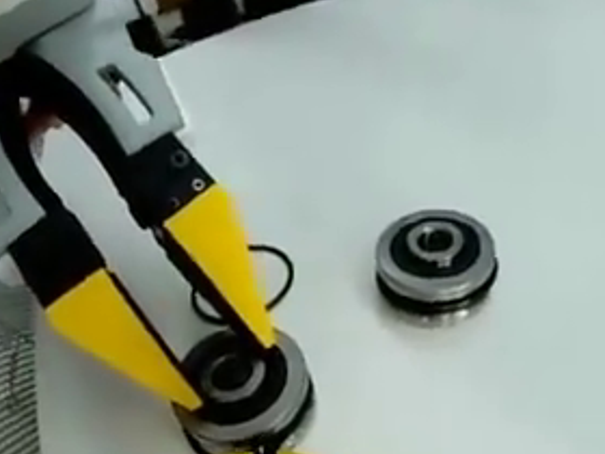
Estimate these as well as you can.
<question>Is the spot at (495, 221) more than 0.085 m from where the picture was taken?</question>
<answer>Yes</answer>
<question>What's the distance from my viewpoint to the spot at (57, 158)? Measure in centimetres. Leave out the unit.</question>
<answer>35.9</answer>
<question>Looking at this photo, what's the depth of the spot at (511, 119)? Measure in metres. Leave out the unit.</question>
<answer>0.246</answer>
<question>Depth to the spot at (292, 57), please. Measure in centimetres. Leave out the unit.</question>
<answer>42.1</answer>
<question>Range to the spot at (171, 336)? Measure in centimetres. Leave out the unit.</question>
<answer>16.9</answer>
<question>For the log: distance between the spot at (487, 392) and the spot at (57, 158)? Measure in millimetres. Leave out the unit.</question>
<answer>377</answer>
